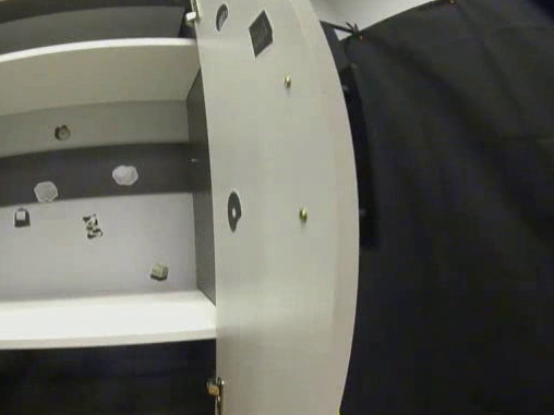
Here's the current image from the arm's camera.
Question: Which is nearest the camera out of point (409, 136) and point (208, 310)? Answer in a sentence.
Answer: Depth-wise, of point (409, 136) and point (208, 310), the nearer is point (208, 310).

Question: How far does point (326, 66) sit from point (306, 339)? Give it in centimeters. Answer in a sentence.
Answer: distance from point (306, 339) to point (326, 66) is roughly 19.7 centimeters

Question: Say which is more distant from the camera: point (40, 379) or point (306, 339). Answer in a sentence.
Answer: As for point (40, 379) and point (306, 339), the farther away is point (40, 379).

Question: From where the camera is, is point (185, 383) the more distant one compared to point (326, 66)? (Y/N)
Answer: Y

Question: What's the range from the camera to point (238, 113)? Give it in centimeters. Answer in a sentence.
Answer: Looking through the camera, point (238, 113) is about 33.1 centimeters away.

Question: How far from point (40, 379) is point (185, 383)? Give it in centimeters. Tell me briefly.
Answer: Straight-line distance, point (185, 383) to point (40, 379): 30.7 centimeters.

